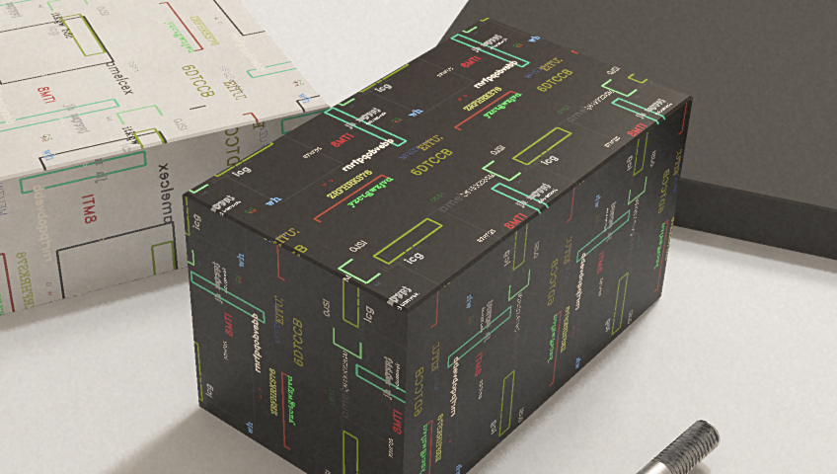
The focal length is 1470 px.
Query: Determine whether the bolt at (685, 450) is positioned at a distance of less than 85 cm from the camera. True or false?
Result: True.
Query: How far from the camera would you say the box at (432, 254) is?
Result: 38.8 cm.
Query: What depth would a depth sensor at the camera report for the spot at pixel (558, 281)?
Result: 43.4 cm.
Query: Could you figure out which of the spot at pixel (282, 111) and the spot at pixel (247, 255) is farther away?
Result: The spot at pixel (282, 111).
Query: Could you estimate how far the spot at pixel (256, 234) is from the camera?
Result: 39.5 cm.
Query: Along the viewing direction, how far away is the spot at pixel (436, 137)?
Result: 43.6 cm.
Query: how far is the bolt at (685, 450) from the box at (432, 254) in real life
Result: 10.1 cm.
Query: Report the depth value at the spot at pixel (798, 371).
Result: 47.8 cm.
